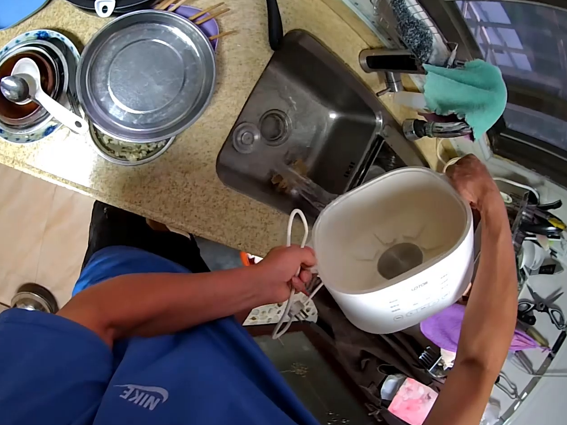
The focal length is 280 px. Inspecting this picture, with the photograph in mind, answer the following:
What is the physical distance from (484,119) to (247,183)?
621 millimetres

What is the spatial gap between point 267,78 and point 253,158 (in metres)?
0.237

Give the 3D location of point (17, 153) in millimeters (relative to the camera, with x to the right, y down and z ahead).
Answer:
(-449, -115, 306)

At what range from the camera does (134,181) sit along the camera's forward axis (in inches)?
17.46

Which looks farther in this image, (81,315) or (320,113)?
(320,113)

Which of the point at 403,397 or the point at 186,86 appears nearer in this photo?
the point at 186,86

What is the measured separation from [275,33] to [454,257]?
0.477 metres

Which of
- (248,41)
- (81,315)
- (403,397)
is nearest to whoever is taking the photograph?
(81,315)

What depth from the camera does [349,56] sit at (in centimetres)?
56.4

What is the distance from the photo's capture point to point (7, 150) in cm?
29.4

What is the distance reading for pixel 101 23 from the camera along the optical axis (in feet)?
1.027

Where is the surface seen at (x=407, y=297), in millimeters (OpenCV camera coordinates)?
(173, 110, 339)

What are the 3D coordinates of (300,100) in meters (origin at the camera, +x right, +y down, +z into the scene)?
(0.062, -0.335, 0.789)

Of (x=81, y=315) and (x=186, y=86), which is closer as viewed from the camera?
(x=81, y=315)

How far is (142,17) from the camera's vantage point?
29.8cm

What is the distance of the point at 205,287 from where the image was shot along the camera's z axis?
0.310m

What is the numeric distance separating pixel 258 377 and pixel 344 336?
0.658 m

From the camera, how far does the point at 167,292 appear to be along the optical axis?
0.936 feet

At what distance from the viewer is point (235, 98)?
480 millimetres

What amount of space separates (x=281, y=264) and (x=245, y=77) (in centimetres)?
34.3

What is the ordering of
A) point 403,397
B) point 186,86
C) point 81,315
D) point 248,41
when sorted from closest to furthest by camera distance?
point 81,315 → point 186,86 → point 248,41 → point 403,397

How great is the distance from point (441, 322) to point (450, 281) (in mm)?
429

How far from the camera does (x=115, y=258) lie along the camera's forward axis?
0.425m
